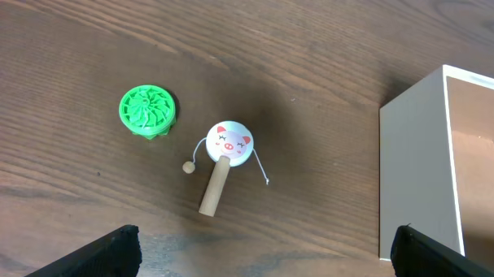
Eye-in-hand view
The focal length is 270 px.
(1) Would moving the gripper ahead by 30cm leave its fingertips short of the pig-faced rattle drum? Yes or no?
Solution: No
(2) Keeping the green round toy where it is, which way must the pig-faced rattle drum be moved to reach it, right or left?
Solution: left
